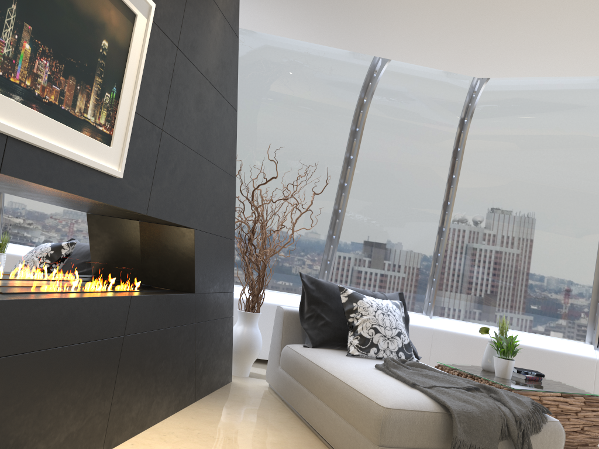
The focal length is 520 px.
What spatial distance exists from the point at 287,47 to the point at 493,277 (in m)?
3.32

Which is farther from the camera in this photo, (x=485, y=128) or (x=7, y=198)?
(x=485, y=128)

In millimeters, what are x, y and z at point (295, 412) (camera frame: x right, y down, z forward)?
(-27, 1334, 3680)

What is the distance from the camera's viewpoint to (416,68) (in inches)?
204

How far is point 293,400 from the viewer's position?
3.68 metres

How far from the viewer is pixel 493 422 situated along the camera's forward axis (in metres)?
2.65

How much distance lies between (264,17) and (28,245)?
2.59 metres

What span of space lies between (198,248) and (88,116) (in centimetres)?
139

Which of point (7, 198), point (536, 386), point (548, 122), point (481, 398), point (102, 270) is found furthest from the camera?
point (548, 122)

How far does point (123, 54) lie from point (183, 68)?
59 centimetres

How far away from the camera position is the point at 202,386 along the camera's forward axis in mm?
3688

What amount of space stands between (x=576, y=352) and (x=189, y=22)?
463 cm

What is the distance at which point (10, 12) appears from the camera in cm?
157

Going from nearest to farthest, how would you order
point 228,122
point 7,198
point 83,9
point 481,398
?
point 83,9, point 7,198, point 481,398, point 228,122

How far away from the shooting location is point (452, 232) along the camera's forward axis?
19.3 ft

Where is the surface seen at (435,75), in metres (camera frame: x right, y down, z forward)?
(1.37, -1.50, 5.24)

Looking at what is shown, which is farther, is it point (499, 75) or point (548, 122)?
point (548, 122)

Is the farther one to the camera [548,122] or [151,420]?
[548,122]

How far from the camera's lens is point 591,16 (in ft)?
10.9

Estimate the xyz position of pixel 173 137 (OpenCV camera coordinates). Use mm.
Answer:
(-665, -458, 2735)

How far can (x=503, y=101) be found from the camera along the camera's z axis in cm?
533

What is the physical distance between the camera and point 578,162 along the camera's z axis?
5243mm

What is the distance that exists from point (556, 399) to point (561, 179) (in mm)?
2447
